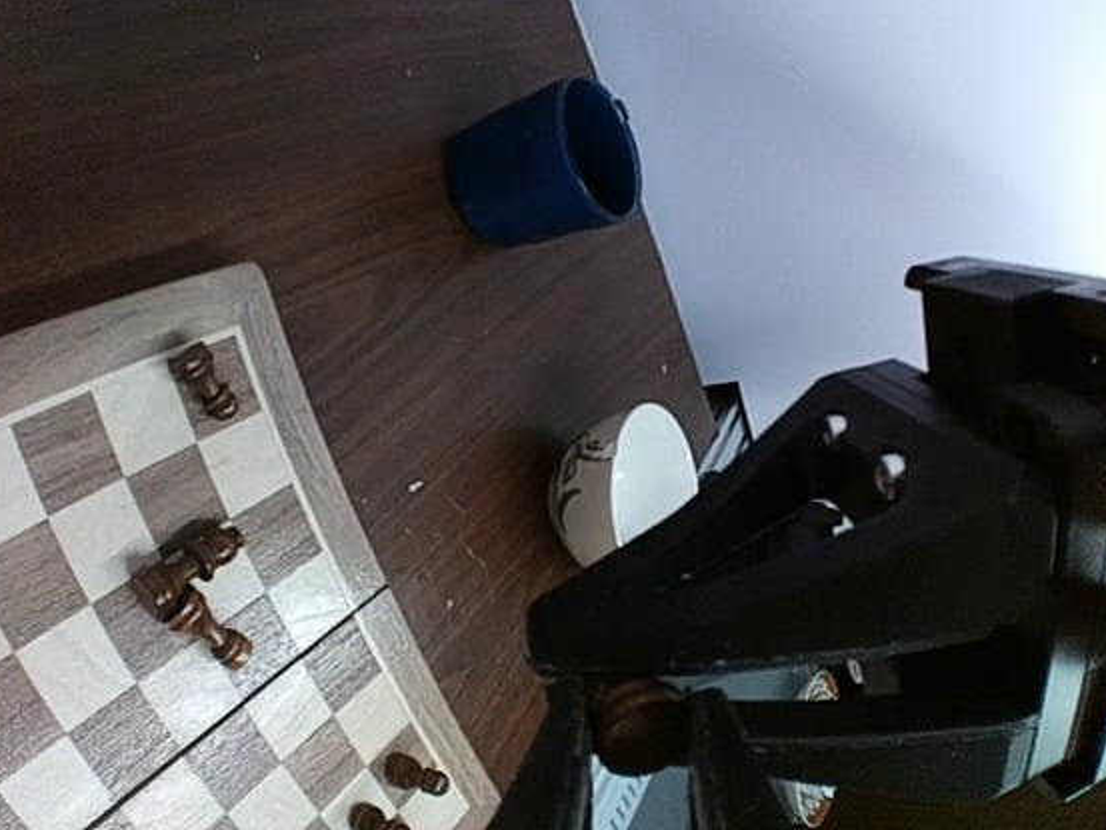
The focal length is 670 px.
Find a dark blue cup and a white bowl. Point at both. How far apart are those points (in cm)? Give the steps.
Dark blue cup: at (547, 171), depth ≈ 34.2 cm
White bowl: at (627, 471), depth ≈ 38.4 cm
Difference across the image ≈ 16.8 cm
Depth difference = 38.4 - 34.2 = 4.2 cm
Total distance = sqrt(difference across the image^2 + depth difference^2) = sqrt(16.8^2 + 4.2^2) = 17.3 cm
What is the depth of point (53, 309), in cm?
17.2
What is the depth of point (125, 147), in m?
0.200
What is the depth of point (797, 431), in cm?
12.3
